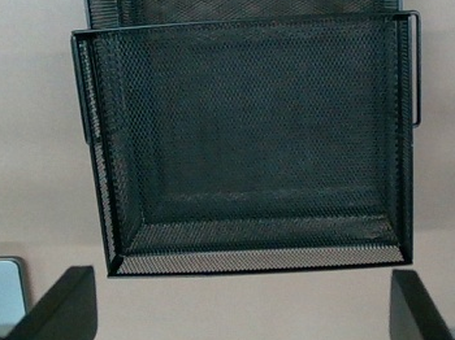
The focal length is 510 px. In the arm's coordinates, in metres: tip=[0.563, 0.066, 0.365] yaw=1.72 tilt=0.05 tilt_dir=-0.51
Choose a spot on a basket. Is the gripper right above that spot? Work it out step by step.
Basket: pixel (250, 139)
Where the gripper would land: (278, 102)
Offset right in the picture ≈ -0.030 m
Offset up in the picture ≈ -0.040 m
Picture right, in the arm's axes = (cos(yaw), sin(yaw)) = (cos(1.72), sin(1.72)) = (-0.149, 0.989)
Picture up, in the arm's axes = (-sin(yaw), cos(yaw)) = (-0.989, -0.149)
Move = offset right × picture right + offset up × picture up = -0.030 × (-0.149, 0.989) + (-0.040) × (-0.989, -0.149) = (0.044, -0.024) m
Goal = tip + move = (0.563, 0.066) + (0.044, -0.024) = (0.607, 0.042) m
Distance to move = √(0.044² + (-0.024)²) = 0.050 m
Lined up (within 0.02 m)? 0.050 ≥ 0.02, so no
